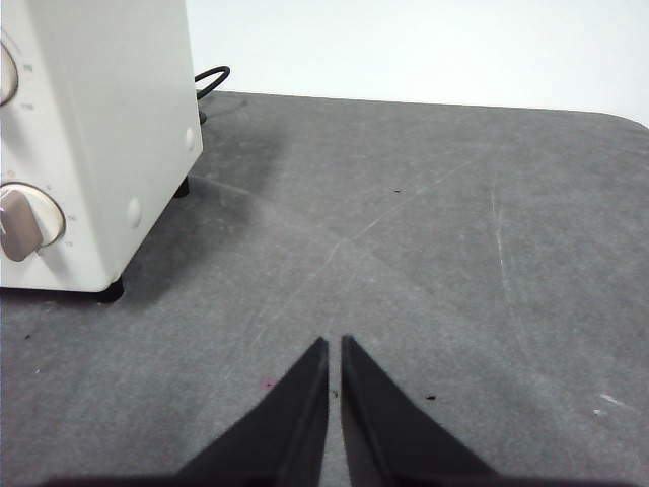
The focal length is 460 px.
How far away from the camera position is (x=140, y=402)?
0.239m

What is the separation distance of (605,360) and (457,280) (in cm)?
10.4

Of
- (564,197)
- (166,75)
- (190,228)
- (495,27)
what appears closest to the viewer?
(166,75)

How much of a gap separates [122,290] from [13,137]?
0.409 ft

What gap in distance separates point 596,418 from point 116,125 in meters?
0.307

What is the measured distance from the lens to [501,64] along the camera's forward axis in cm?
64.9

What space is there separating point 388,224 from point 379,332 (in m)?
0.131

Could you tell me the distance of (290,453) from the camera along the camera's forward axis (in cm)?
7.1

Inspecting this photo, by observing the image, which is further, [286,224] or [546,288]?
[286,224]

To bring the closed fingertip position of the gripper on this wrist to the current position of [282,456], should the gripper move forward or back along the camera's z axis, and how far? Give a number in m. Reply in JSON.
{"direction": "back", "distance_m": 0.054}

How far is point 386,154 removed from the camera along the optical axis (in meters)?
0.523

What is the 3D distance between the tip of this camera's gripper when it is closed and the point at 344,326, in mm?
172

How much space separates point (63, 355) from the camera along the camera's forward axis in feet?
0.855

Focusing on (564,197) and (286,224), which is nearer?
(286,224)

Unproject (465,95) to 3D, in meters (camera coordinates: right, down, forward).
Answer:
(0.196, -0.215, 0.675)

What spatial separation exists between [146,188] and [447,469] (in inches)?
11.14

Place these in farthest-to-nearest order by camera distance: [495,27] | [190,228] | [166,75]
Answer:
[495,27] → [190,228] → [166,75]

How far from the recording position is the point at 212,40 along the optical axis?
2.117 ft

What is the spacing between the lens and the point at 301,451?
3.10 inches

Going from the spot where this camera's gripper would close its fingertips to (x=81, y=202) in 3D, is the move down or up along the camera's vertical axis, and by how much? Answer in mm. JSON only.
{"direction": "up", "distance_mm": 50}

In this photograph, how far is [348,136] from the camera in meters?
0.565

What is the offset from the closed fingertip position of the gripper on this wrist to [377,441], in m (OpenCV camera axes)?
(0.006, 0.002, -0.050)

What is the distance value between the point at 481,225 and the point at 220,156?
0.278 m

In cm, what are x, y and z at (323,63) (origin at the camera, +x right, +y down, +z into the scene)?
(-1.2, -25.7, 65.8)

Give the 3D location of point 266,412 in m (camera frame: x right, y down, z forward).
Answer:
(-0.012, 0.031, 0.083)

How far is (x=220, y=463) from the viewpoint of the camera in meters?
0.068

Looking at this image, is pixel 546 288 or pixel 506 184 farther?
pixel 506 184
